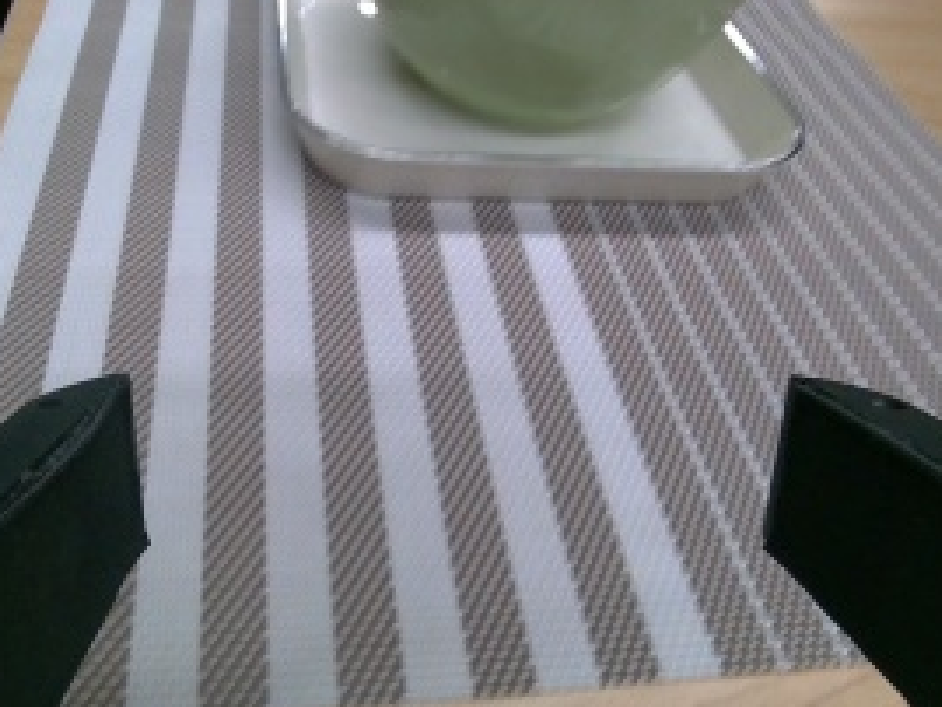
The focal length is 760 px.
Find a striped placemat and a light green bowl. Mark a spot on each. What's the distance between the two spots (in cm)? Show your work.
Striped placemat: pixel (463, 383), depth: about 16.8 cm
Light green bowl: pixel (541, 33), depth: about 18.8 cm
Offset in the image plane: about 8.9 cm
Depth offset = 18.8 - 16.8 = 2.0 cm
Distance = sqrt(offset in the image plane^2 + depth offset^2) = sqrt(8.9^2 + 2.0^2) = 9.1 cm
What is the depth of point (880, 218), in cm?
22.6
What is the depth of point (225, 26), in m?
0.255
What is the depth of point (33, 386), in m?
0.156
